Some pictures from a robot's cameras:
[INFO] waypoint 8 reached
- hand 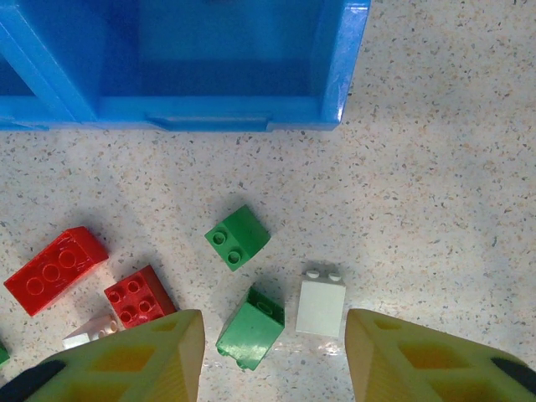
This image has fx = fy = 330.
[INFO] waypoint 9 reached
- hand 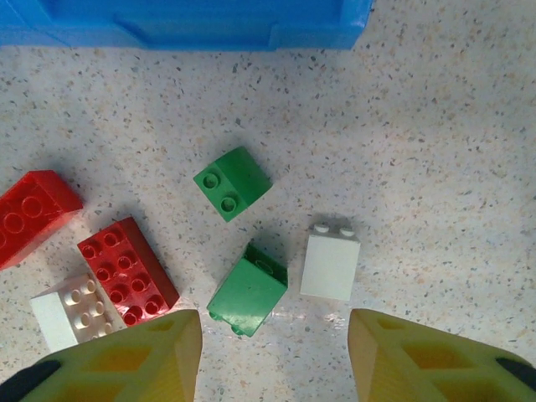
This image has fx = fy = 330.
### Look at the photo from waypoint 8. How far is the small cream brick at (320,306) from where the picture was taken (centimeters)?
I'd say 23.2 cm.

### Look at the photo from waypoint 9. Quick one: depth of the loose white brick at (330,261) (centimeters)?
Roughly 19.8 cm.

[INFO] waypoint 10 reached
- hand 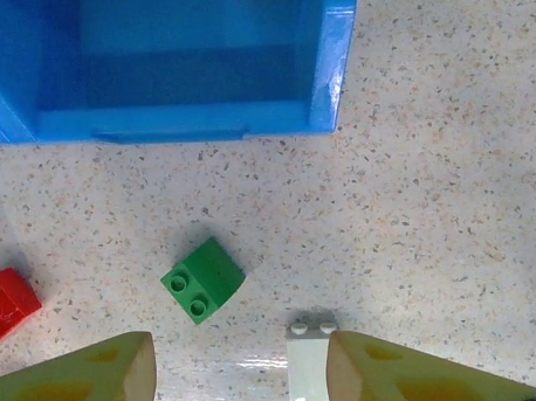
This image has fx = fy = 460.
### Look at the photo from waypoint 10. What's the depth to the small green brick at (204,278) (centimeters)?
Its depth is about 24.2 cm.

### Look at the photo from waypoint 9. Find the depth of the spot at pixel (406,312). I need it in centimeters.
It's about 21.7 cm away.

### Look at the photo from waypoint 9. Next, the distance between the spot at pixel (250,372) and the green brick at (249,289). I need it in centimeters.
I'd say 8.1 cm.

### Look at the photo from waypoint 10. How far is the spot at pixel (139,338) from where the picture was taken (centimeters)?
I'd say 8.5 cm.

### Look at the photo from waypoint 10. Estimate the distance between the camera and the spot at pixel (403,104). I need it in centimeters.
Around 26.0 cm.

